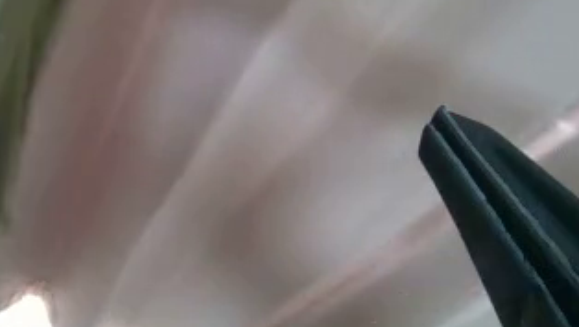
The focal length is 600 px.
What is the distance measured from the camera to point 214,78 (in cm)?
60.8

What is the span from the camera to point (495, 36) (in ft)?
1.84

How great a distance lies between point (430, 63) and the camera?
0.58 meters

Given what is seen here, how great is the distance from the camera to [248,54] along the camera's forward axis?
1.913ft

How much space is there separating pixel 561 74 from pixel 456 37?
99 millimetres

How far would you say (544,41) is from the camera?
0.56 meters

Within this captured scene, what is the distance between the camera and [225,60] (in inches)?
23.18

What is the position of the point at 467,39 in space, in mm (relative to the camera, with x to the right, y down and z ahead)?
(152, -109, 565)

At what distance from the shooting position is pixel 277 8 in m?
0.54

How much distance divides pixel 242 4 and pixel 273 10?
0.03 m

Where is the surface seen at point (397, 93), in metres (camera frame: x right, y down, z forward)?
(0.100, -0.067, 0.606)

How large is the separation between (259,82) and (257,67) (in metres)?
0.02

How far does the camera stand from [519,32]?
1.831 ft

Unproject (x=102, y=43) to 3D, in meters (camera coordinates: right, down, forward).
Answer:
(-0.188, -0.122, 0.582)

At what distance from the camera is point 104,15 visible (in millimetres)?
557
